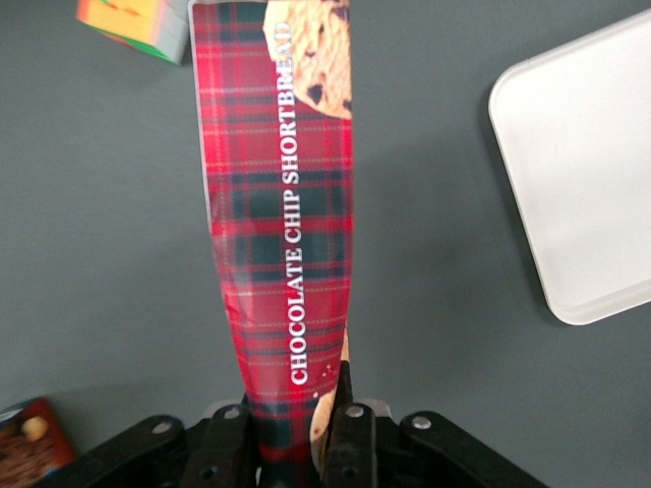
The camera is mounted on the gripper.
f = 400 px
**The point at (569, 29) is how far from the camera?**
Roughly 345 millimeters

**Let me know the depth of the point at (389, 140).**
Roughly 363 millimeters

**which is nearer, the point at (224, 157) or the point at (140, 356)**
The point at (224, 157)

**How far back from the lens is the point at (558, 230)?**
Roughly 377 millimeters

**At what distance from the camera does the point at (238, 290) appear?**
Roughly 105 millimeters

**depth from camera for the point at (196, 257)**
Roughly 385 millimeters

